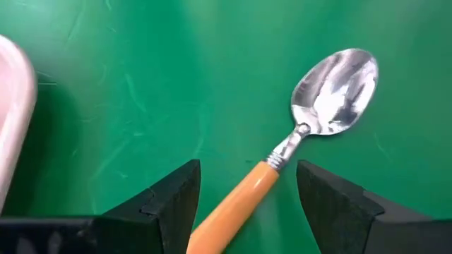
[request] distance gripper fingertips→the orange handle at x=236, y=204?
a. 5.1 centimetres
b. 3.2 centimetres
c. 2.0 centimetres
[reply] c
